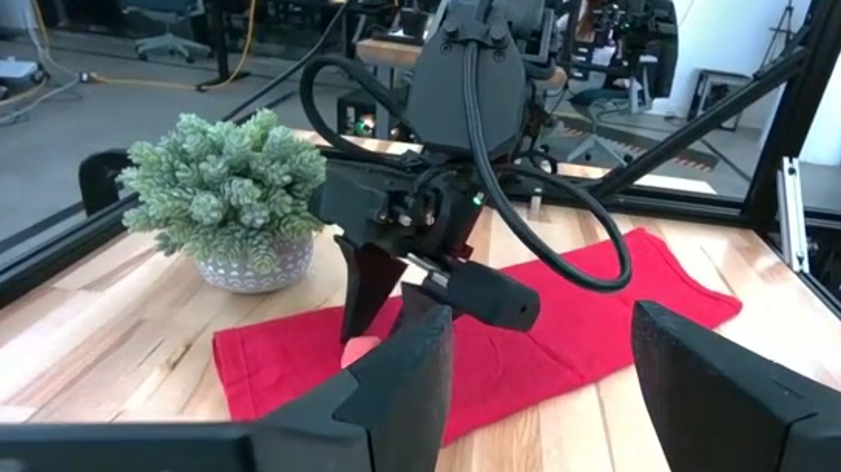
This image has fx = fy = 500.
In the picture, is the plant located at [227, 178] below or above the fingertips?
In the picture, the plant located at [227, 178] is above the fingertips.

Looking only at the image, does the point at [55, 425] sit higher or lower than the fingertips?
The point at [55, 425] is lower in the image.

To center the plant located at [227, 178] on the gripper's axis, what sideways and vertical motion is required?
It's 0.205 metres left and 0.027 metres down.

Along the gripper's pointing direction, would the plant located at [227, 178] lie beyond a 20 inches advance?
no

